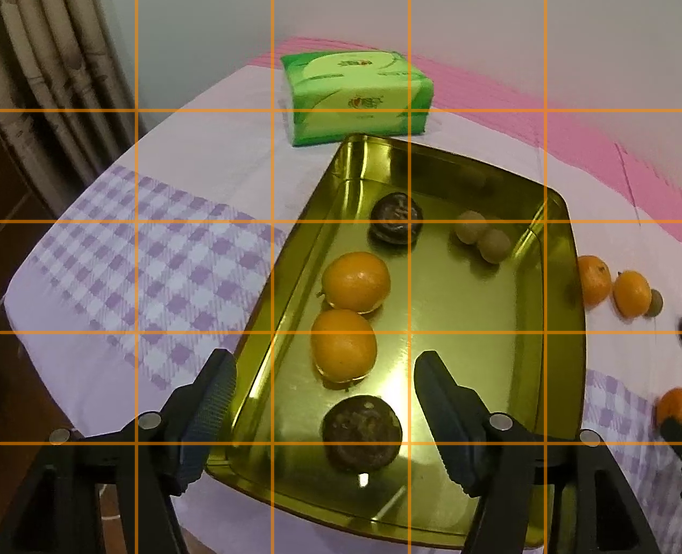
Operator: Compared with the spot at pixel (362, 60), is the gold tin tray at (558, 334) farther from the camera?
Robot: no
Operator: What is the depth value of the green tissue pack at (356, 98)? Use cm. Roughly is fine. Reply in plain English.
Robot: I'd estimate 26 centimetres.
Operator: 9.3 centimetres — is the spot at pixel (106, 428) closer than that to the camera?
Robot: no
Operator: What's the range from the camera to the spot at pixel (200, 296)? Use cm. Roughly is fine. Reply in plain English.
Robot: Its depth is about 21 centimetres.
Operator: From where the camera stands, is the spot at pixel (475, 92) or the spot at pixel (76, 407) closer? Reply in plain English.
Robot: Should be the spot at pixel (76, 407).
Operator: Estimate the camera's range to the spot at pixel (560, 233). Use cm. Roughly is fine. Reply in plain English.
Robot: It's 20 centimetres away.
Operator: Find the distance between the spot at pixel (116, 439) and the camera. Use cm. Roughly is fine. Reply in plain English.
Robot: That's 6 centimetres.
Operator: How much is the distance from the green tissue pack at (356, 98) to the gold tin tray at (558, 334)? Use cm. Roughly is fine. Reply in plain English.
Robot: approx 24 centimetres
